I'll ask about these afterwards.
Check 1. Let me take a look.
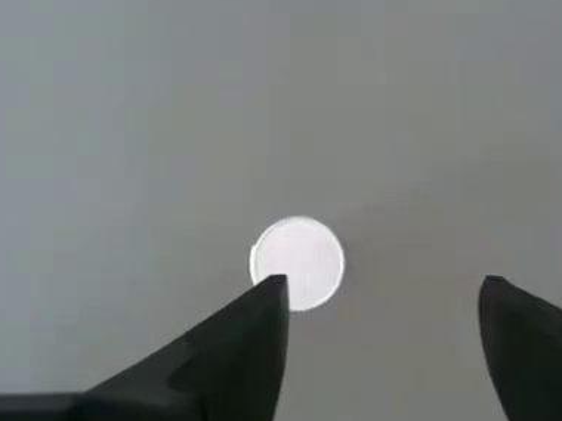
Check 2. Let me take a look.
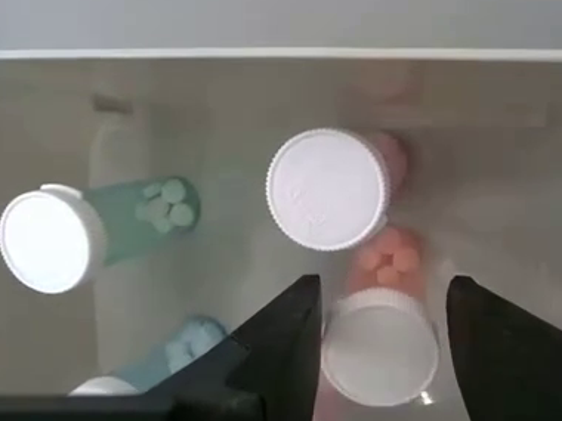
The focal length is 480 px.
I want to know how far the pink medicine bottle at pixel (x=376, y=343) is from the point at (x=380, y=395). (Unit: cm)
1.1 centimetres
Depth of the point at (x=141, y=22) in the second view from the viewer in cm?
19.2 centimetres
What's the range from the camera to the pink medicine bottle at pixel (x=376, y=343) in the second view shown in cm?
9.9 centimetres
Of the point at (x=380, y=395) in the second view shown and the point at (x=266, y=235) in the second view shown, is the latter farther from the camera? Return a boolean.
True
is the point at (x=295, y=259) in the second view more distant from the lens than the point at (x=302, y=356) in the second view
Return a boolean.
True
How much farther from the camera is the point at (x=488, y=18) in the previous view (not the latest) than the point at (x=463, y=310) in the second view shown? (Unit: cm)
11.3 centimetres
